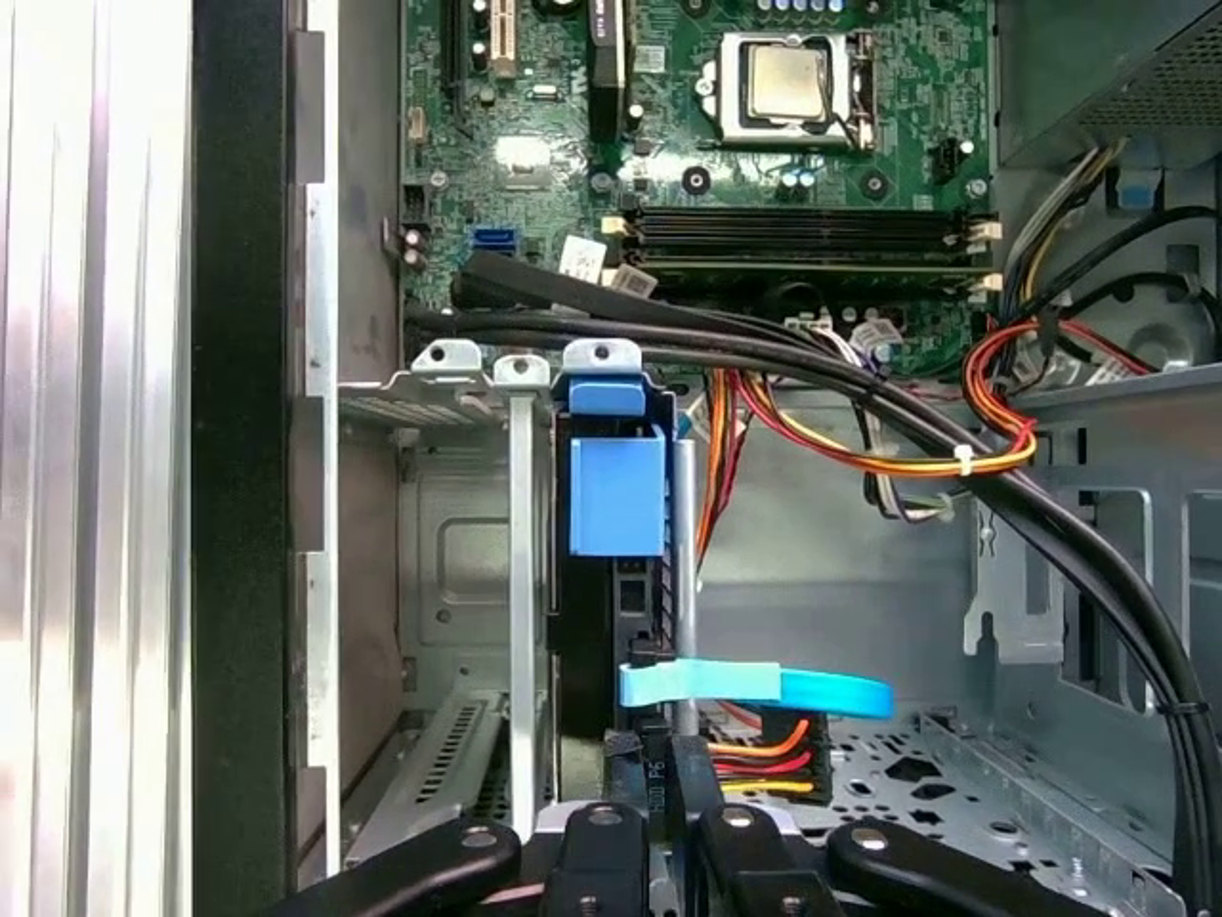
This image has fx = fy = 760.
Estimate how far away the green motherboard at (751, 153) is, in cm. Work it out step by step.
Actual size ~ 24.6 cm
Opposite edges: (401, 153), (988, 153)
Size in the image = 988 - 401 = 587 px
Distance = focal length * actual size / size in the image = 760 * 24.6 / 587 = 31.9 cm
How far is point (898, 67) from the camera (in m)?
0.32
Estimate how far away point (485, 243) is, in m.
0.30
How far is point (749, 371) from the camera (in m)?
0.26
